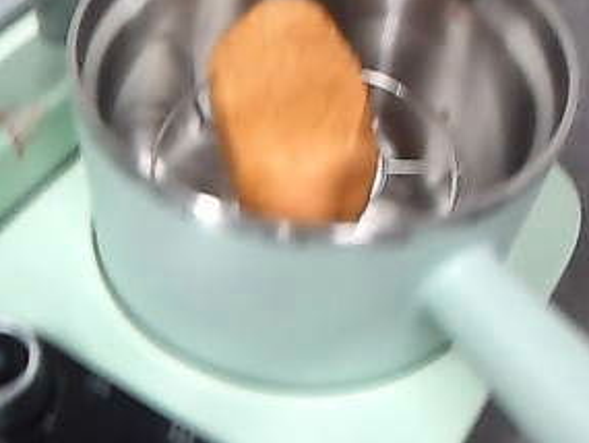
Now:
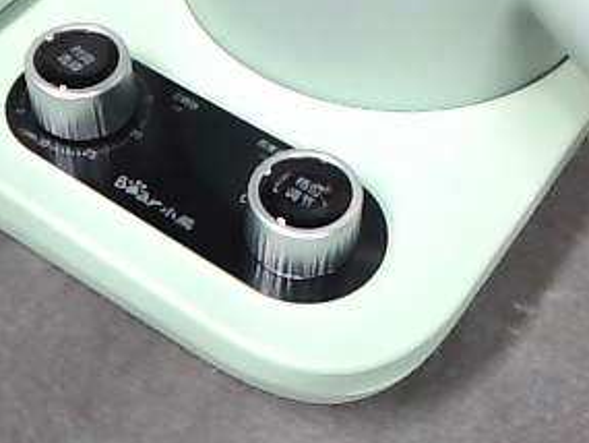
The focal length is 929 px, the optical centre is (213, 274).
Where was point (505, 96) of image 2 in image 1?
[411, 373]
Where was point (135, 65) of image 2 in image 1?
[46, 352]
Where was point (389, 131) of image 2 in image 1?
[296, 413]
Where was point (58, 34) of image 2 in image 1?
out of view
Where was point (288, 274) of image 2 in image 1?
out of view
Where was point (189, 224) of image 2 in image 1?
out of view
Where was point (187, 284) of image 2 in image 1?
out of view
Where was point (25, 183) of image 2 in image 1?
out of view
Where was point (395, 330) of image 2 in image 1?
out of view
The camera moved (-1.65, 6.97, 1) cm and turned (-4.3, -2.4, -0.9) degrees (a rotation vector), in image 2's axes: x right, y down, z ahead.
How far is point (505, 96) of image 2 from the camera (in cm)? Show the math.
Match in image 1: (411, 373)
Lens distortion: small
With the camera's turn undone = (411, 373) rotated by (4.3, 2.4, 0.9) degrees = (450, 307)
Shift in y = 307 − 96 = 211 px
Pixels from centre = 307 − 274 = 33 px
Depth = (focal length × move down − pixels from centre × move ahead) / shift = (929 × 6.97 − 33 × 1) / 211 = (6475.13 − 33) / 211 = 6442.13 / 211 = 30.5 cm
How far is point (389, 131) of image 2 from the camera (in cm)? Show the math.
Match in image 1: (296, 413)
Lens distortion: small
With the camera's turn undone = (296, 413) rotated by (4.3, 2.4, 0.9) degrees = (333, 344)
Shift in y = 344 − 131 = 213 px
Pixels from centre = 344 − 274 = 70 px
Depth = (focal length × move down − pixels from centre × move ahead) / shift = (929 × 6.97 − 70 × 1) / 213 = (6475.13 − 70) / 213 = 6405.13 / 213 = 30.1 cm
